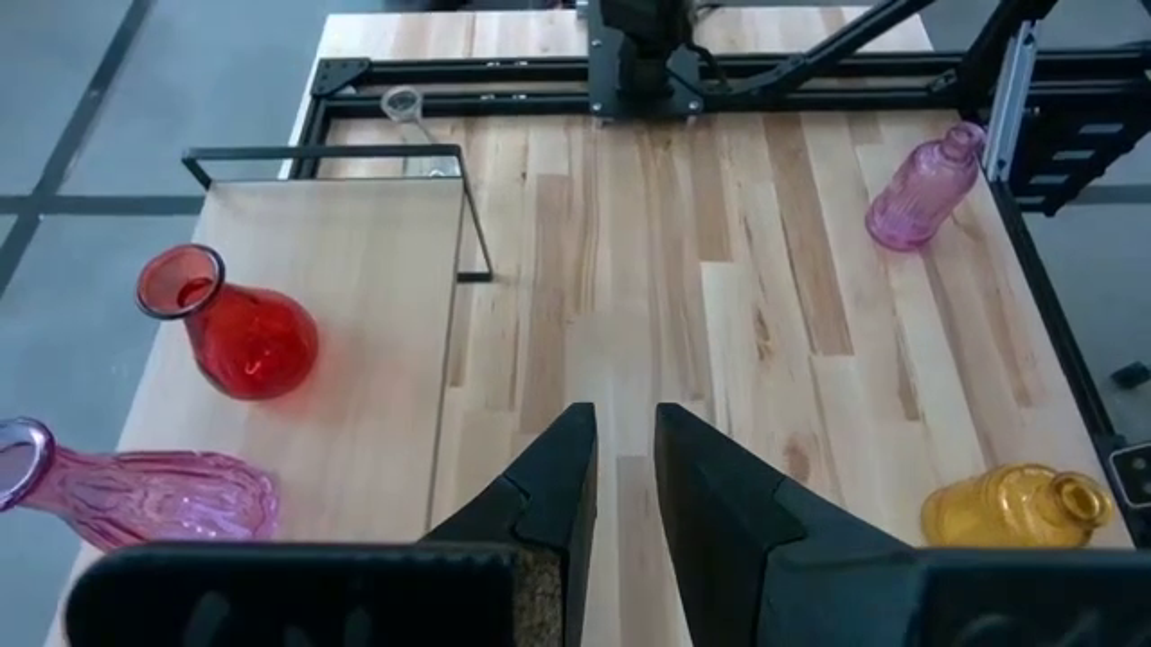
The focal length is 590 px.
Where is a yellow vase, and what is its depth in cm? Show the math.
Location: (1029, 505)
Opposite edges: (923, 505), (1112, 505)
Size in the image = 1112 - 923 = 189 px
Real size: about 12.9 cm
Depth = focal length * real size / size in the image = 590 * 12.9 / 189 = 40.3 cm
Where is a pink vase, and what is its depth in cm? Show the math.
Location: (932, 180)
Opposite edges: (883, 245), (975, 125)
Size in the image = sqrt((975 - 883)^2 + (245 - 125)^2) = 151 px
Real size: about 13.3 cm
Depth = focal length * real size / size in the image = 590 * 13.3 / 151 = 52.0 cm
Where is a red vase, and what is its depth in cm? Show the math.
Location: (254, 335)
Opposite edges: (164, 252), (297, 385)
Size in the image = sqrt((297 - 164)^2 + (385 - 252)^2) = 188 px
Real size: about 10.7 cm
Depth = focal length * real size / size in the image = 590 * 10.7 / 188 = 33.6 cm
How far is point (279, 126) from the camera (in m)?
1.832
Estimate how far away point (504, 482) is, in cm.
7.3
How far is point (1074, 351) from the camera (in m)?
0.530
